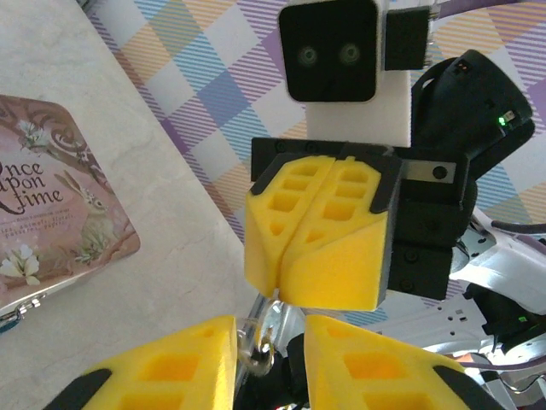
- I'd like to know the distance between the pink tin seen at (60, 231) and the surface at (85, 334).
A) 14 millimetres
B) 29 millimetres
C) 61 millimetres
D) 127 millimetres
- D
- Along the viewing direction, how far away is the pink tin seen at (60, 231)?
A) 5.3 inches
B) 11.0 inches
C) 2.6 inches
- B
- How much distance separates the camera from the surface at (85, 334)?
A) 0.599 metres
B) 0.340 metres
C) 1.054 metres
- B
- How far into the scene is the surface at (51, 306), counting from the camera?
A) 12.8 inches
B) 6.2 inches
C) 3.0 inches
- A
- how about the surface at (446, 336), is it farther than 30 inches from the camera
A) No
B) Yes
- A
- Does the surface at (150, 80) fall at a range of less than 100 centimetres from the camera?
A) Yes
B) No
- A
